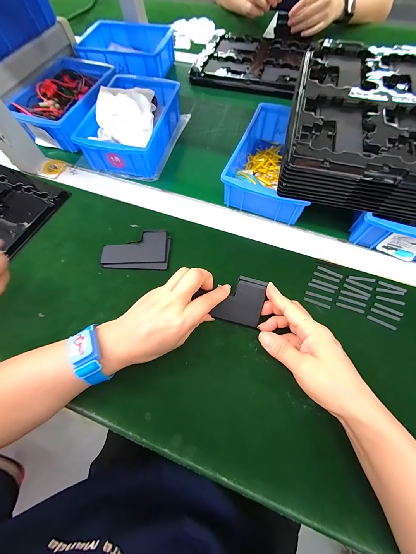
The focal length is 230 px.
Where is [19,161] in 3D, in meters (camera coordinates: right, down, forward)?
(-0.321, -0.198, 0.395)

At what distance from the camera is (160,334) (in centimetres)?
23.6

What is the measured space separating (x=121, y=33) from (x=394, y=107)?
2.028 feet

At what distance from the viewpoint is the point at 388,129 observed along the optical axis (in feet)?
0.927

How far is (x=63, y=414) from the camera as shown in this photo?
89.1 cm

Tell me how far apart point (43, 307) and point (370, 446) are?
15.77 inches

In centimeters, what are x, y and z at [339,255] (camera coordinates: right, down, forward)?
(19.4, -3.1, 34.3)

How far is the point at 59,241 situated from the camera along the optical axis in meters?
0.368

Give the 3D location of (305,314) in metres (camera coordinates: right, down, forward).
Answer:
(0.102, 0.040, 0.243)

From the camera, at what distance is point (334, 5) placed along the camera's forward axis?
1.754 ft

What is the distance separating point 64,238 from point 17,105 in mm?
252

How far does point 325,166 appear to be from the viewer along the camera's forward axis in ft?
0.877

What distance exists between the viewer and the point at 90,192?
0.411 m

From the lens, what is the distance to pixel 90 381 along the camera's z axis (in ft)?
0.780

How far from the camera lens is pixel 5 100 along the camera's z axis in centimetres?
40.5

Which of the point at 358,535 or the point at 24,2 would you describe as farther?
the point at 24,2

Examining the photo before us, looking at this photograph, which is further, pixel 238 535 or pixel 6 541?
pixel 238 535

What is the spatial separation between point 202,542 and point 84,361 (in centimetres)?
21.4

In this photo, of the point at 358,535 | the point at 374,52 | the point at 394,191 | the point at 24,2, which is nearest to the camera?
the point at 358,535

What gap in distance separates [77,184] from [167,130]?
19.2 centimetres

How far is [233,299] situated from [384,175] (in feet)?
0.737

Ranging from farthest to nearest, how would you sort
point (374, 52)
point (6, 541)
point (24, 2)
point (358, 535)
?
point (24, 2)
point (374, 52)
point (358, 535)
point (6, 541)

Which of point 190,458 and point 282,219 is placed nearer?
point 190,458
